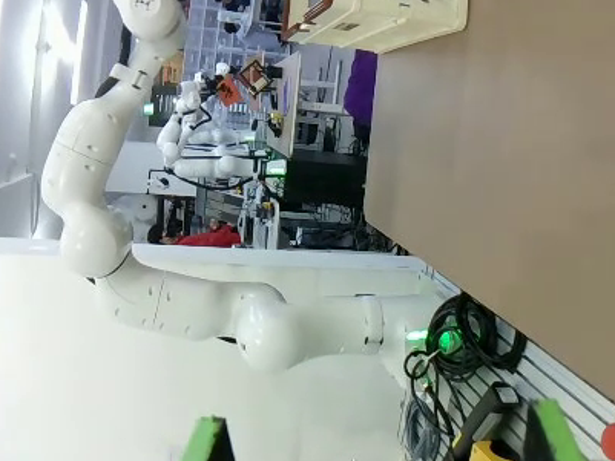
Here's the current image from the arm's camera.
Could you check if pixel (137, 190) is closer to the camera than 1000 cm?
yes
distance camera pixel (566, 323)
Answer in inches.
About 20.0 in.
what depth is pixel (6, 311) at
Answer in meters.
Somewhere near 1.719 m.
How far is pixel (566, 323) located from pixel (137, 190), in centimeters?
~583.0 cm
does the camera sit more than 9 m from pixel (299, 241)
no
